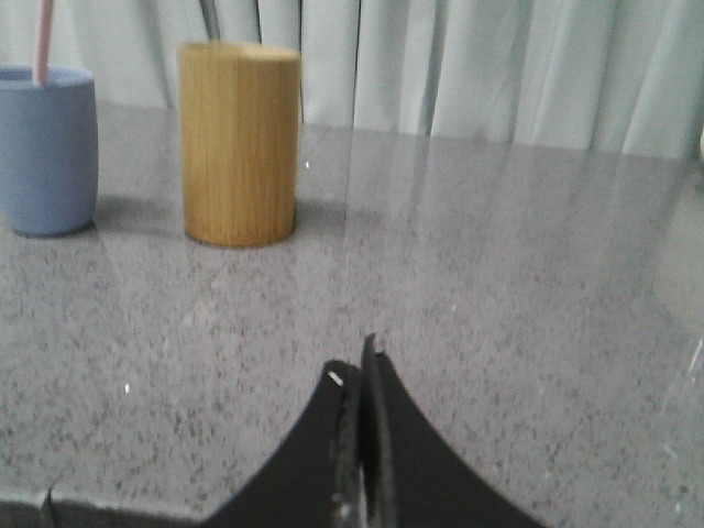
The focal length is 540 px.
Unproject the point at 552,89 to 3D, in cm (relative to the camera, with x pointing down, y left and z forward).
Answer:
(-20.5, -25.9, 69.2)

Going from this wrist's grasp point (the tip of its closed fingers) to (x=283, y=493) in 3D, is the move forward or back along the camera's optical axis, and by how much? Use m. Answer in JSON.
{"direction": "back", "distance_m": 0.049}

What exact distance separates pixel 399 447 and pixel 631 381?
238 mm

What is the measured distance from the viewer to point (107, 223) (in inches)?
15.82

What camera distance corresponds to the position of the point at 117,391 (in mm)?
240

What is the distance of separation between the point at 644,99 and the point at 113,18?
27.46 inches

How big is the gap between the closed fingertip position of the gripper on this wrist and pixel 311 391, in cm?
13.6

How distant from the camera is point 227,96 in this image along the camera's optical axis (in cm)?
33.4

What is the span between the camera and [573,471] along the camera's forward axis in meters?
0.215

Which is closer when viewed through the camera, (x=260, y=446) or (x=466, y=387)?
(x=260, y=446)

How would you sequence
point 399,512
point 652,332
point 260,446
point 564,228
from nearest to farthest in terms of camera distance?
point 399,512, point 260,446, point 652,332, point 564,228

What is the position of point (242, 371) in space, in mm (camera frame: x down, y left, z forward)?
(57, 50, 257)

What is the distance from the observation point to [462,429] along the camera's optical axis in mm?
232

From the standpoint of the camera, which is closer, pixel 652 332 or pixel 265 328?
pixel 265 328

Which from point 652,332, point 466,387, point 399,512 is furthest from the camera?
point 652,332

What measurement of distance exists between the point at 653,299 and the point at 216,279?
28.1 centimetres

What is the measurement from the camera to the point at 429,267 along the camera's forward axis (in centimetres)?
37.3

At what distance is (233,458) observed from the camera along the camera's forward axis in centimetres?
21.0

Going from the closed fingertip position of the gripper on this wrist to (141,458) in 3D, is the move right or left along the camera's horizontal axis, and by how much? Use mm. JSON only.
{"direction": "left", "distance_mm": 81}

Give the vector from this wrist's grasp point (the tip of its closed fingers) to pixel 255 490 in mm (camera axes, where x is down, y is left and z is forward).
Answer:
(-2, 15, -47)

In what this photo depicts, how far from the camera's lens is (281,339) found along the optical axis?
0.928ft

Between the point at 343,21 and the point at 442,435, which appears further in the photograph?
the point at 343,21

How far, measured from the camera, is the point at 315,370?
26.2 cm

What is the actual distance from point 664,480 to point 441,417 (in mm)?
88

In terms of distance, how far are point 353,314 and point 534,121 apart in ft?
1.705

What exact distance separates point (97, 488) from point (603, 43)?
0.699 metres

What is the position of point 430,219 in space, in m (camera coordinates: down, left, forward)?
(-0.027, -0.070, 0.459)
